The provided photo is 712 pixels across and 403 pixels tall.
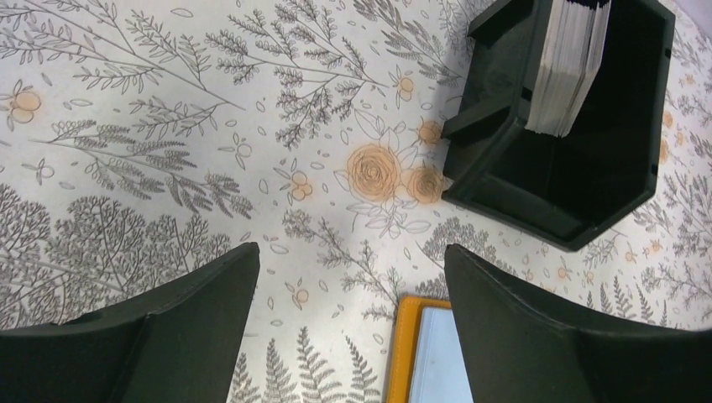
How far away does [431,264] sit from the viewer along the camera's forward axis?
0.26m

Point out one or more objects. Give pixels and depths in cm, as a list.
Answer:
- credit cards (567,66): 22.8 cm
- black bin (504,197): 23.1 cm

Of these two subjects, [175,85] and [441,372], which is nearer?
[175,85]

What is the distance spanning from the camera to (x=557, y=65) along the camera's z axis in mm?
227

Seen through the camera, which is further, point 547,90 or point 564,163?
point 564,163

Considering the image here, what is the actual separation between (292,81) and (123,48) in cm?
9.4

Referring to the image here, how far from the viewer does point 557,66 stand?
227 mm

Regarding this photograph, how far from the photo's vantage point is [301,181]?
0.23 metres

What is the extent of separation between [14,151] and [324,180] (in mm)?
158

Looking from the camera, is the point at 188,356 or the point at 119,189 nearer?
the point at 188,356

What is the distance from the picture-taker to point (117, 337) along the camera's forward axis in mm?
62

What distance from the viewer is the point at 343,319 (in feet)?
0.75

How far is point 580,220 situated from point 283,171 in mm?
207

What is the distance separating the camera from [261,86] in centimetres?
22.3

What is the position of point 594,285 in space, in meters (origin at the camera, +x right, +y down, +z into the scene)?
(0.206, 0.071, 0.313)

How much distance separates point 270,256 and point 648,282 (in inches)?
13.94

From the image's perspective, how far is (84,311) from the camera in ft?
0.59

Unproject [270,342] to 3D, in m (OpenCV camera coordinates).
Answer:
(-0.051, 0.080, 0.211)
